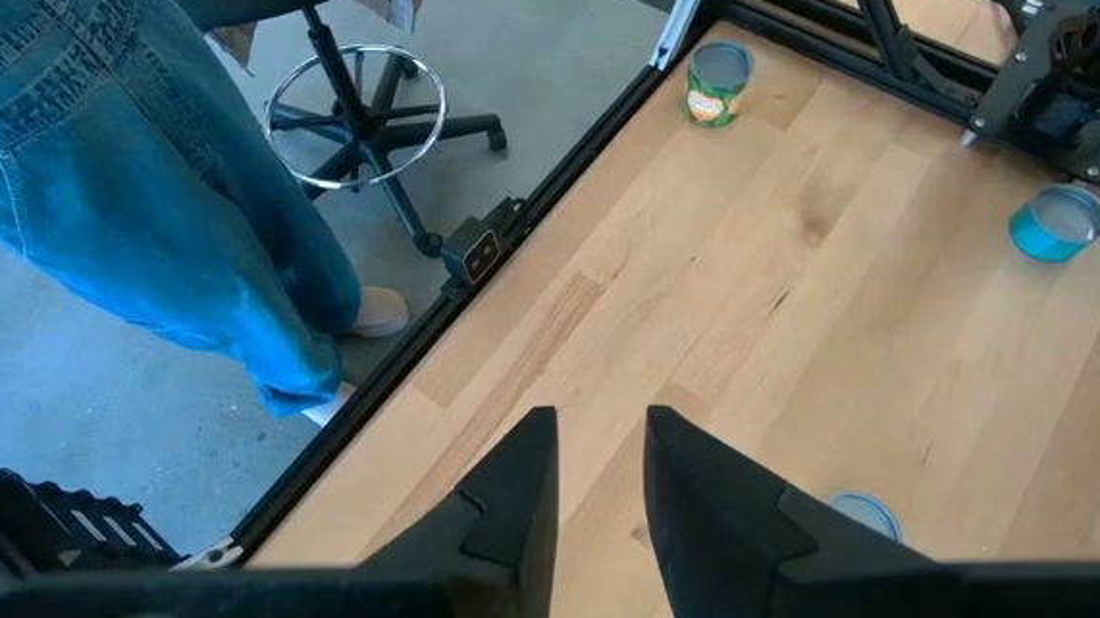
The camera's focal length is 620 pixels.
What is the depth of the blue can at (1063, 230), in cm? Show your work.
Actual size ≈ 6.2 cm
Endpoints: (1038, 195), (1078, 252)
Size in pixels = √((1078 − 1038)² + (252 − 195)²) = 70 px
Distance from the camera = focal length × actual size ÷ size in pixels = 620 × 6.2 ÷ 70 = 54.9 cm
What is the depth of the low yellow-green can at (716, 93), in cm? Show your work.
Actual size ≈ 8.1 cm
Endpoints: (711, 125), (724, 43)
Size in pixels = √((724 − 711)² + (125 − 43)²) = 83 px
Distance from the camera = focal length × actual size ÷ size in pixels = 620 × 8.1 ÷ 83 = 60.5 cm
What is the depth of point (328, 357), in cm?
120.6
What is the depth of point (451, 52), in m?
1.821
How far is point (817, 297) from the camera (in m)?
0.573
